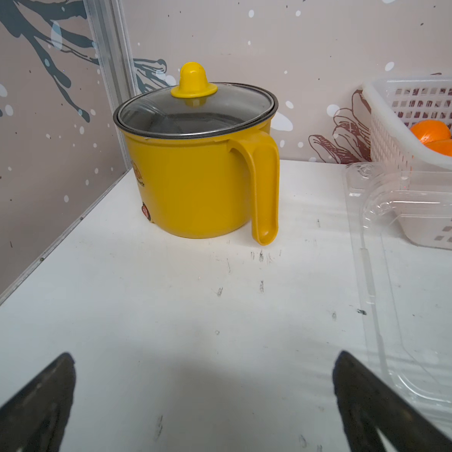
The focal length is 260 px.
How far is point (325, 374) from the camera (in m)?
0.183
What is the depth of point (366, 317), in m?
0.213
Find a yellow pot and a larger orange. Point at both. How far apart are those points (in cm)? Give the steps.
Yellow pot: pixel (208, 167), depth ≈ 22.9 cm
Larger orange: pixel (431, 131), depth ≈ 32.3 cm
Difference in the image plane ≈ 29.0 cm
Depth difference = 32.3 − 22.9 = 9.4 cm
Distance = √(difference in the image plane² + depth difference²) = √(29.0² + 9.4²) = 30.5 cm
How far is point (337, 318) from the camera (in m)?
0.214
